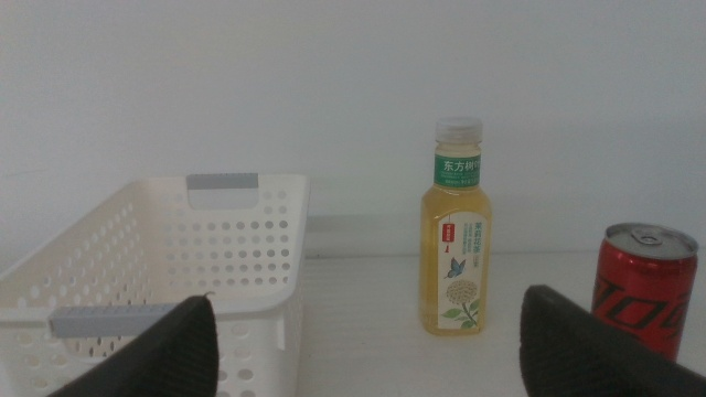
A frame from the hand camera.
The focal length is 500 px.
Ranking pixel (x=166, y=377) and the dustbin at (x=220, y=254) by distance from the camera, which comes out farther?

the dustbin at (x=220, y=254)

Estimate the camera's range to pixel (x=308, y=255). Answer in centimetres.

around 66.2 centimetres

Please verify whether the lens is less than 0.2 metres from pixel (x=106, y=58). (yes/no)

no

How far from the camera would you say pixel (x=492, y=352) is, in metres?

around 0.463 metres

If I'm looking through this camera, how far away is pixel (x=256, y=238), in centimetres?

around 52.3 centimetres

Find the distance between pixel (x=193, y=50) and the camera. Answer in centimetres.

around 56.1 centimetres

